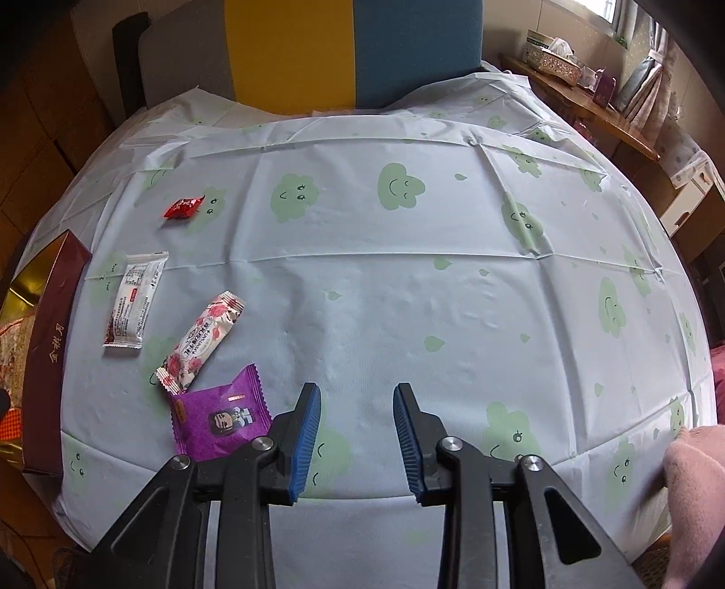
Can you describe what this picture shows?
A two-fingered gripper reaches over a covered table with a few wrapped snacks on its left side and an open box at the left edge.
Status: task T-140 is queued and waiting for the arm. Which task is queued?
T-140
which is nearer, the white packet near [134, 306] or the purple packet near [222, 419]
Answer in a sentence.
Of the white packet near [134, 306] and the purple packet near [222, 419], nearest the camera position is the purple packet.
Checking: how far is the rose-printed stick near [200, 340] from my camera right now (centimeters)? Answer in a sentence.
The camera sees the rose-printed stick near [200, 340] at a depth of 16.3 centimeters.
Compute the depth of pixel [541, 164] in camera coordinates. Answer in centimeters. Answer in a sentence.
The z-distance from the camera to pixel [541, 164] is 26.2 centimeters.
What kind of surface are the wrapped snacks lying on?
A table with a pale cloud-patterned cover
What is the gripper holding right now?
Nothing, its jaws are open and empty
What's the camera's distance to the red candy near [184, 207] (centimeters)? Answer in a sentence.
Looking through the camera, the red candy near [184, 207] is about 22.0 centimeters away.
